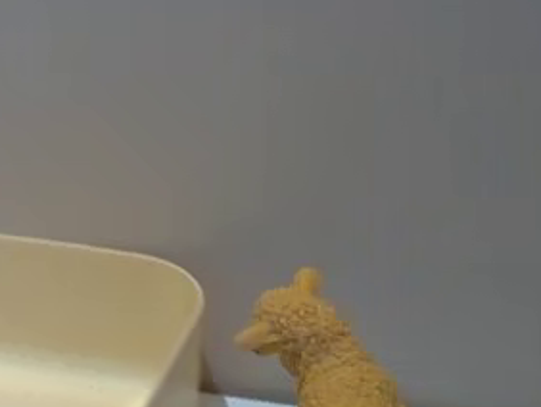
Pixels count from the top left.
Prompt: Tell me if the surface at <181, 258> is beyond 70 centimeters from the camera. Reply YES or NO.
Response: NO

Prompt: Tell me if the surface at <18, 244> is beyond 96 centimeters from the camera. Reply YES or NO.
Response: NO

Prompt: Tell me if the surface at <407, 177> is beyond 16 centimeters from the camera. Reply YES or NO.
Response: YES

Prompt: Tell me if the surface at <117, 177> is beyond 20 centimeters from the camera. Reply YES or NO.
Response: YES

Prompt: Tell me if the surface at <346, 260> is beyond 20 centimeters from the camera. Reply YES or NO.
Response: YES

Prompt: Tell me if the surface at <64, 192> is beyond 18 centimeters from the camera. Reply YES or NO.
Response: YES

